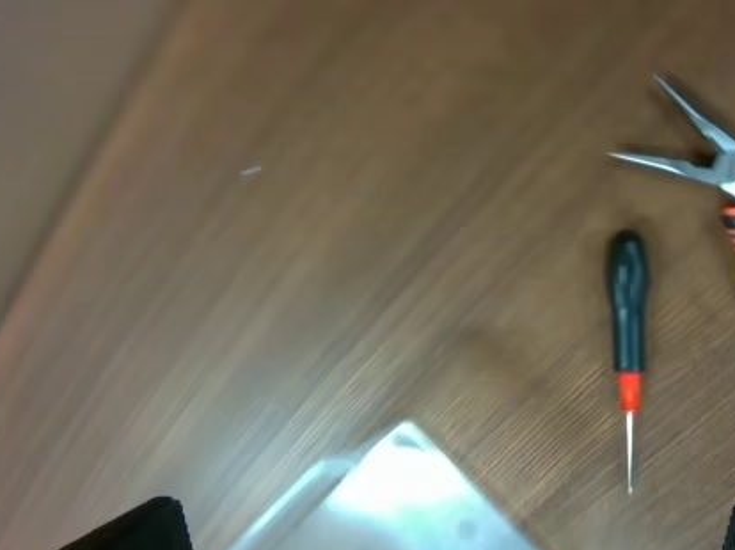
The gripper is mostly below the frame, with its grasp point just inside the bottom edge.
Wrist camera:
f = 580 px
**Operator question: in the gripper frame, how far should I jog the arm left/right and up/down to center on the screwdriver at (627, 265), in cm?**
8.9 cm to the right, then 2.9 cm down

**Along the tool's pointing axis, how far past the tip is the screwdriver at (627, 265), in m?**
~0.216 m

